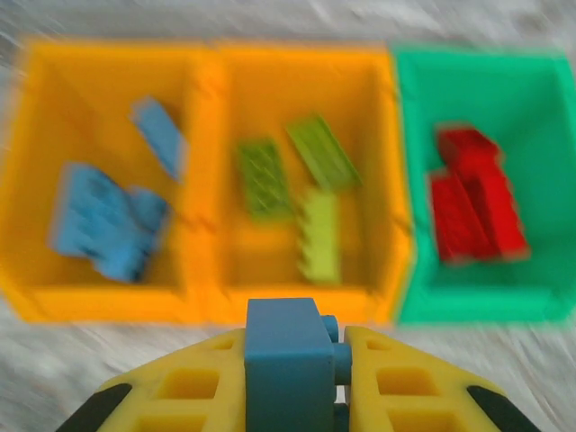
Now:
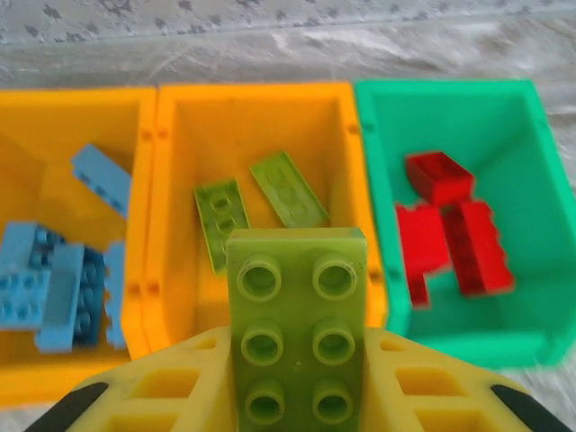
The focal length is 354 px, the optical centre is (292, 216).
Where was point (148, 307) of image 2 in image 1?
[204, 240]
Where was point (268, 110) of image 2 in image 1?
[312, 74]
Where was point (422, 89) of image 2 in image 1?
[458, 61]
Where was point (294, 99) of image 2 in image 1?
[337, 65]
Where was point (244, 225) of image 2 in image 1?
[282, 182]
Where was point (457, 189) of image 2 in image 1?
[481, 158]
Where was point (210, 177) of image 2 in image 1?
[250, 137]
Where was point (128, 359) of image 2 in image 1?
[179, 289]
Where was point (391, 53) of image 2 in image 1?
[427, 28]
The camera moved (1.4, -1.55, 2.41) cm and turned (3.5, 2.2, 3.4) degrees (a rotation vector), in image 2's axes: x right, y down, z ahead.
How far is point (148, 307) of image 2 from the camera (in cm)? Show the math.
Same point in image 1: (204, 240)
Lens distortion: small
Without the rotation = (204, 240) rotated by (-3.5, -2.2, -3.4) degrees = (191, 268)
Shift in x = 191 - 148 = 43 px
Pixels from centre = 191 - 292 = -101 px
Depth = (focal length * move right - pixels from centre * move ahead) / shift = (354 * 1.4 - (-101) * 2.41) / 43 = (495.6 - (-243.41)) / 43 = 739.01 / 43 = 17.2 cm
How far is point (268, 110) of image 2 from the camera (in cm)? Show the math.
Same point in image 1: (312, 74)
Lens distortion: small
Without the rotation = (312, 74) rotated by (-3.5, -2.2, -3.4) degrees = (290, 98)
Shift in x = 290 - 268 = 22 px
Pixels from centre = 290 - 292 = -2 px
Depth = (focal length * move right - pixels from centre * move ahead) / shift = (354 * 1.4 - (-2) * 2.41) / 22 = (495.6 - (-4.82)) / 22 = 500.42 / 22 = 22.7 cm
